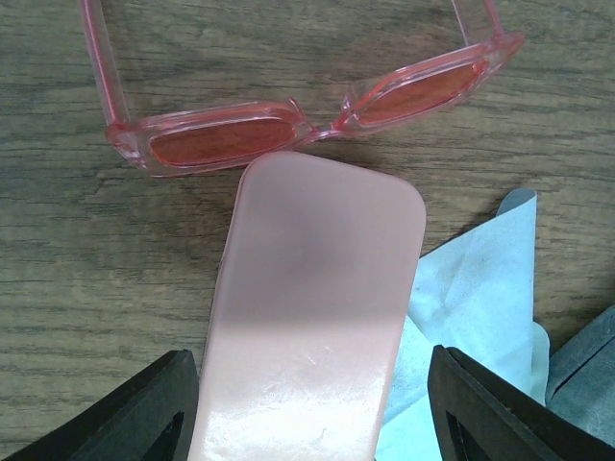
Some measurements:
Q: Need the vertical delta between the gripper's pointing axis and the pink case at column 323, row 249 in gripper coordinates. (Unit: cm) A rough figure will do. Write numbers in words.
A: One centimetre up.
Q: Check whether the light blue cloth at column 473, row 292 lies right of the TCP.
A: Yes.
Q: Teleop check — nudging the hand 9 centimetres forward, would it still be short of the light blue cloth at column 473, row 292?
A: No.
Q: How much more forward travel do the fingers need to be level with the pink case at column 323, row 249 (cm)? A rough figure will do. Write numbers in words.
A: Five centimetres.
